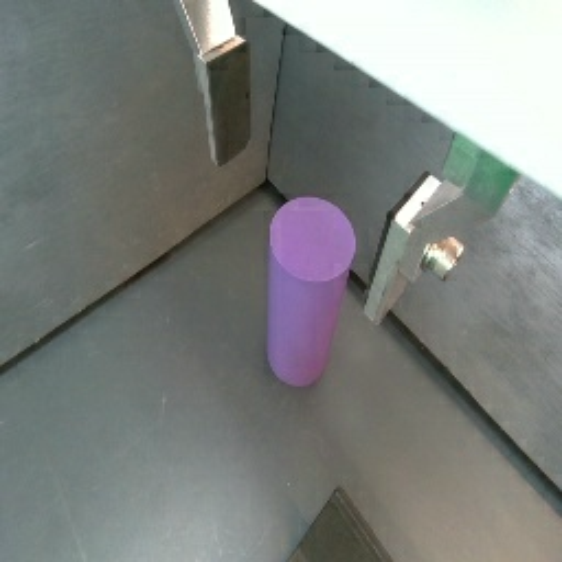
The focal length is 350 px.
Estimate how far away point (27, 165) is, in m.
0.253
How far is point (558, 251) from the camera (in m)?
0.234
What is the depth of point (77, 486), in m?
0.225
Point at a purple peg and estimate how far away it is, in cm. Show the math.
Position in the image: (306, 297)
Edges: (267, 291), (342, 292)
Size in the image = sqrt((342 - 267)^2 + (292 - 291)^2) = 75 px
Physical size: about 4.5 cm
Depth = focal length * physical size / size in the image = 350 * 4.5 / 75 = 21.0 cm
